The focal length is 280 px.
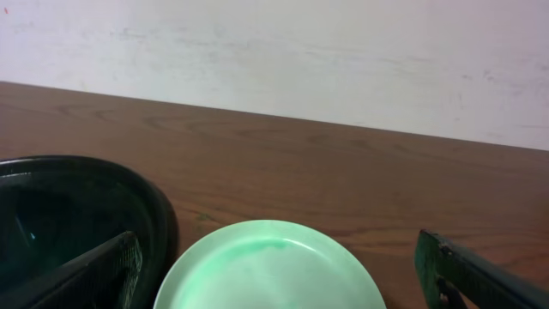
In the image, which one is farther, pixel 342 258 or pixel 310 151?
pixel 310 151

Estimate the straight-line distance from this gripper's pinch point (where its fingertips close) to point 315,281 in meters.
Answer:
0.201

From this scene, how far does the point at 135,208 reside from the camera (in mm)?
337

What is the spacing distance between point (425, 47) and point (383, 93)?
0.352ft

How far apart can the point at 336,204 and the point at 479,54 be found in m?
0.406

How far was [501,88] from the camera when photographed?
1.732 ft

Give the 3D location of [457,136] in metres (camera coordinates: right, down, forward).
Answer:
(0.393, -0.037, 0.585)

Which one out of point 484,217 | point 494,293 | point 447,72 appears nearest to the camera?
point 494,293

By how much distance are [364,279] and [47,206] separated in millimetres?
367

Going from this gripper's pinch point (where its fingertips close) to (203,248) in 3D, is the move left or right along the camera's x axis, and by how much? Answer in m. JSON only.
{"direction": "left", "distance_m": 0.067}

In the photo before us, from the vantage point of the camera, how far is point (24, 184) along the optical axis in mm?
357

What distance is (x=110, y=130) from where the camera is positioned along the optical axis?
0.508m

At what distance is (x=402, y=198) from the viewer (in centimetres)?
40.2

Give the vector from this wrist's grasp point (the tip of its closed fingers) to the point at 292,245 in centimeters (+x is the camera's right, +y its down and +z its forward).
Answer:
(2.2, 6.4, 20.2)

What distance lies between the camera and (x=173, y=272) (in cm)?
24.4

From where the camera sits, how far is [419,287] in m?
0.278

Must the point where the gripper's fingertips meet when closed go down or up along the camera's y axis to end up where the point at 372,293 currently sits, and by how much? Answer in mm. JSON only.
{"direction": "down", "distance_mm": 87}

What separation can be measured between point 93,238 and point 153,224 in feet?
0.206

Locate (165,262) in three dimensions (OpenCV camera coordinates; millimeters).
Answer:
(-106, 108, 274)

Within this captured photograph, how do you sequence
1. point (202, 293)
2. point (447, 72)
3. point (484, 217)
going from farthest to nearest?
point (447, 72) → point (484, 217) → point (202, 293)

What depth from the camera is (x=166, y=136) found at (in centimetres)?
50.6

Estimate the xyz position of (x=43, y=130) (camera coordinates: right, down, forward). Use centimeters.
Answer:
(-40.9, -4.2, 49.3)

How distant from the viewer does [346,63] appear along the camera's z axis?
54.7 cm

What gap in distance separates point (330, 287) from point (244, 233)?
0.100m

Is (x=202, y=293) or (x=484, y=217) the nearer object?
(x=202, y=293)

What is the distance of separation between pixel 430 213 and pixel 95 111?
63.9 centimetres

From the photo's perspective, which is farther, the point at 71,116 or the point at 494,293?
the point at 71,116
